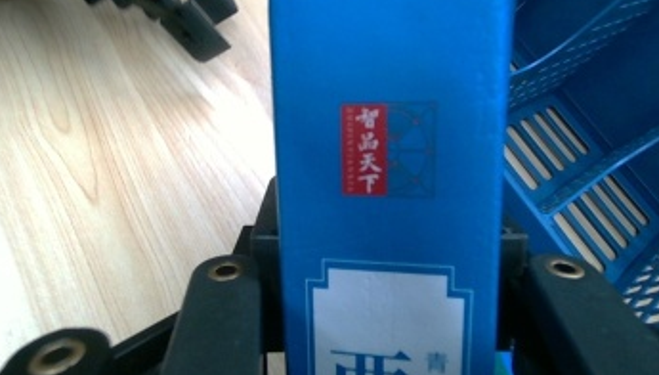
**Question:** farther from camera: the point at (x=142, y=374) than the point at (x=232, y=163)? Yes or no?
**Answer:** No.

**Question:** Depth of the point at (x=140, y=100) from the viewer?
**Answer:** About 26.7cm.

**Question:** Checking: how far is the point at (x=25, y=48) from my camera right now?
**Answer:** About 25.7cm.

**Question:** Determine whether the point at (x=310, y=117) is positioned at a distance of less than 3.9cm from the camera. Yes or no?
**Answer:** No.

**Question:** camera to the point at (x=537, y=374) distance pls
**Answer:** About 6.8cm.

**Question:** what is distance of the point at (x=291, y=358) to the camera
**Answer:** About 7.4cm.

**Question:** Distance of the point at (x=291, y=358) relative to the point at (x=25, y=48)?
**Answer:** About 28.4cm.

